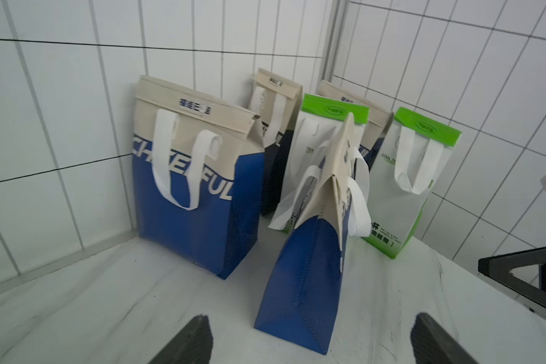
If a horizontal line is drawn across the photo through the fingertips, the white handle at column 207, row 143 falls above it.
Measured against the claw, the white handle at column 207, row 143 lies left.
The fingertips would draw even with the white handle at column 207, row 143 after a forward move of 10.7 inches.
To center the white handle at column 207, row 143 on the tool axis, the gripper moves 5.0 inches to the left and 1.2 inches down.
